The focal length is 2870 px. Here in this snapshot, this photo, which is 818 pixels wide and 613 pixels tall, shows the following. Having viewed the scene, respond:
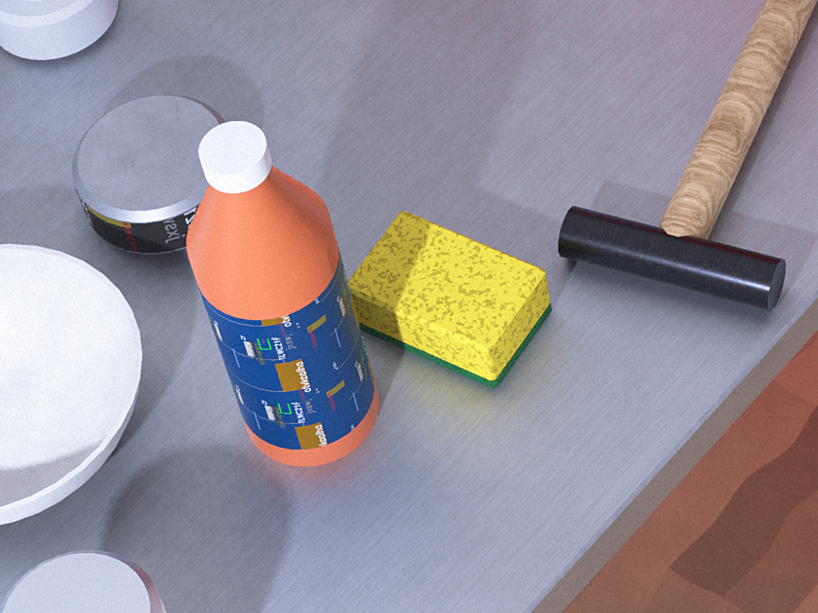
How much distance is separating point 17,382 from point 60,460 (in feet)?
0.183

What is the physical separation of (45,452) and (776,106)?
41.4 centimetres

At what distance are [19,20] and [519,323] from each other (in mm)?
347

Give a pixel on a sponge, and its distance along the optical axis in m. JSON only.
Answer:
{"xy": [450, 298], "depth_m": 1.397}

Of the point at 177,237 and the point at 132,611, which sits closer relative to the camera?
the point at 132,611

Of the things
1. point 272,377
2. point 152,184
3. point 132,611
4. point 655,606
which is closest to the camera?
point 132,611

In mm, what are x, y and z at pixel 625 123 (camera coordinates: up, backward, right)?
(95, -1490, 113)

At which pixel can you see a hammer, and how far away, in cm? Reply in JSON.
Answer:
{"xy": [704, 187], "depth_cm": 142.7}

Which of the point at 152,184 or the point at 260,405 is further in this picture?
the point at 152,184

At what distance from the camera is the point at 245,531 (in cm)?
137.5

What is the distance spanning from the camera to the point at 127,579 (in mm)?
1237

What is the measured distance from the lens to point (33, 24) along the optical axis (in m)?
1.549

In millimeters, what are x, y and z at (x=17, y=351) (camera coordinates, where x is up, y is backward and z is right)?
(-23, -1449, -197)

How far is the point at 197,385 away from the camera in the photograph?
1.430m

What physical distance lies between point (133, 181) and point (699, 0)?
1.047ft

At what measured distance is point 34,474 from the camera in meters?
1.407

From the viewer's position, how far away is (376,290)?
1.406 m

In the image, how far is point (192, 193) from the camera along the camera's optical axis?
1.459 metres

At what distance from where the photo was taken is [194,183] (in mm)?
1462
